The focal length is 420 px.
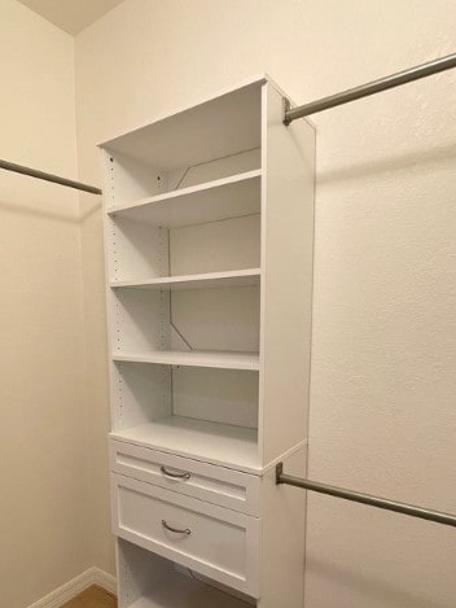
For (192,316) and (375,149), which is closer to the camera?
(375,149)

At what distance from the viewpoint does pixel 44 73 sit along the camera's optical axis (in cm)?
208

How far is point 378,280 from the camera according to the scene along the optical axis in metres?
1.41

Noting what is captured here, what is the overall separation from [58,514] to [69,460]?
0.28 m

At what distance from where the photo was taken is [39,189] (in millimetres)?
2004

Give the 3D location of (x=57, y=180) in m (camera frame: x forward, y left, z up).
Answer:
(1.74, 0.71, 0.49)

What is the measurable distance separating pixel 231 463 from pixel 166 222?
1.02 m

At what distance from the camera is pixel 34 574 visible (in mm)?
1774

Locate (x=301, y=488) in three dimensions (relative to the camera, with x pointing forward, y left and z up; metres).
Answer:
(1.31, -0.24, -0.61)

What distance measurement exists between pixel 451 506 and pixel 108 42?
7.65ft

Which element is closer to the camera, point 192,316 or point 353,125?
point 353,125

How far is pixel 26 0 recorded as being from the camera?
1.97 metres

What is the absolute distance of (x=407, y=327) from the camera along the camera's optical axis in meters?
1.36

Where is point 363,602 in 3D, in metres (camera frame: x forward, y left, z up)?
(1.35, -0.47, -1.04)

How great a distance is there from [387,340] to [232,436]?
62 cm

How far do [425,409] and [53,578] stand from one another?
76.0 inches

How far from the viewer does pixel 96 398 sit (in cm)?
210

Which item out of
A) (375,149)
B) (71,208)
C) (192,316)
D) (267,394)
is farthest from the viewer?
(71,208)

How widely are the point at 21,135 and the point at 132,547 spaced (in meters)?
1.90

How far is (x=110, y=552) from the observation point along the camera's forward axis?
1996 mm

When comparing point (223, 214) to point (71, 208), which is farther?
point (71, 208)

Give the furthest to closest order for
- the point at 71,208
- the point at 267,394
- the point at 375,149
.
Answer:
the point at 71,208, the point at 375,149, the point at 267,394

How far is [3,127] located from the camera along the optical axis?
1887mm
